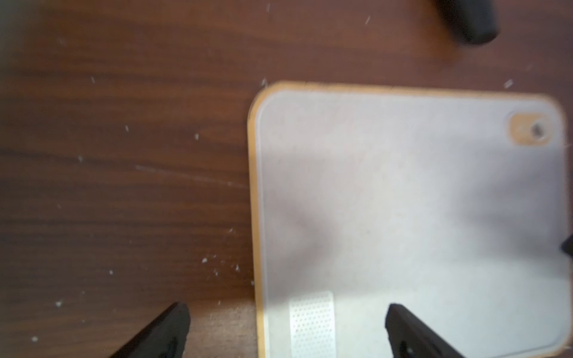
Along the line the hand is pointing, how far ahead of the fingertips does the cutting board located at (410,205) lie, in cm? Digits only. 6.0
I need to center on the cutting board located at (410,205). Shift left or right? right
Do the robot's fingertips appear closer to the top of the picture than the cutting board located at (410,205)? no
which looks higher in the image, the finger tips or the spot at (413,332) the finger tips
